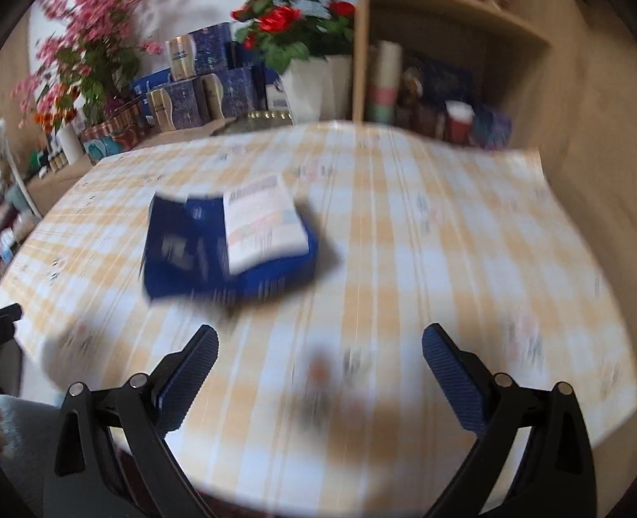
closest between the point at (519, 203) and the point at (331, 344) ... The point at (331, 344).
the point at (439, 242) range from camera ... 267 millimeters.
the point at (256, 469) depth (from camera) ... 127 millimeters.
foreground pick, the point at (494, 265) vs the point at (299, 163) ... The point at (494, 265).
